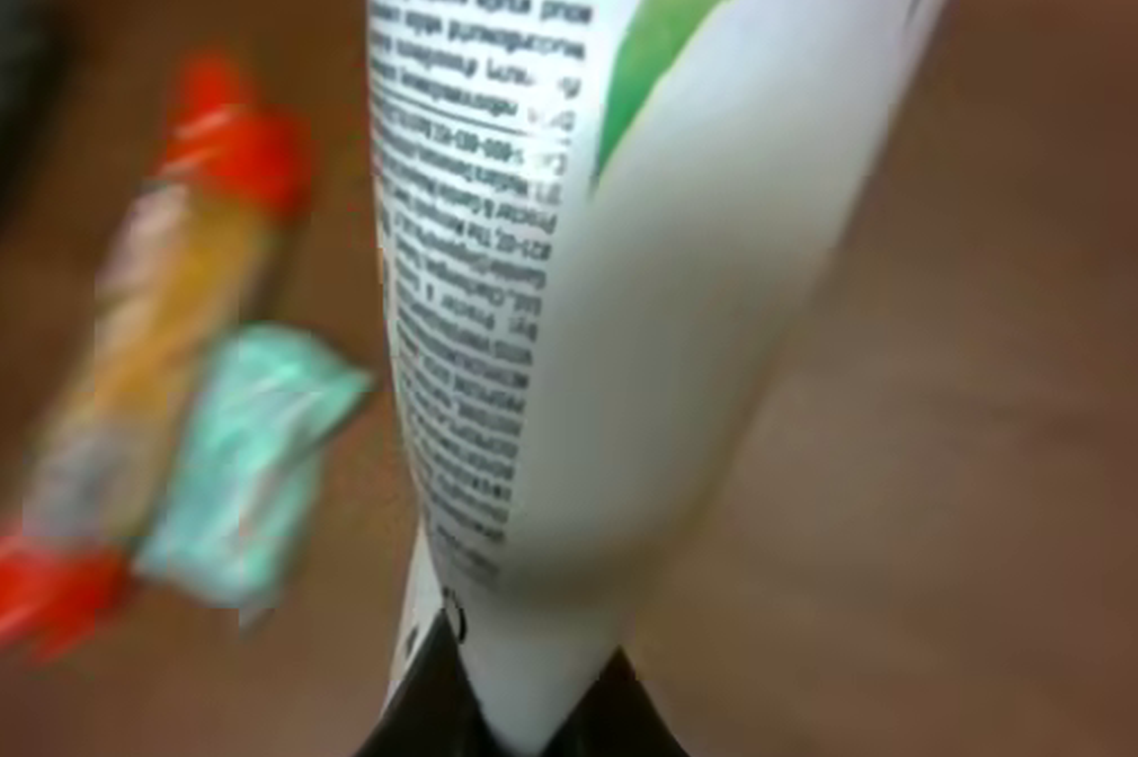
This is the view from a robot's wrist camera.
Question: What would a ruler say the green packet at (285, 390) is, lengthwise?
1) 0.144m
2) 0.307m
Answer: 1) 0.144m

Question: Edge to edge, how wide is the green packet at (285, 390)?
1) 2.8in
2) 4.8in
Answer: 1) 2.8in

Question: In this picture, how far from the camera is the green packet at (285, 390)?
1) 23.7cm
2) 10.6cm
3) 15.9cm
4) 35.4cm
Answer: 4) 35.4cm

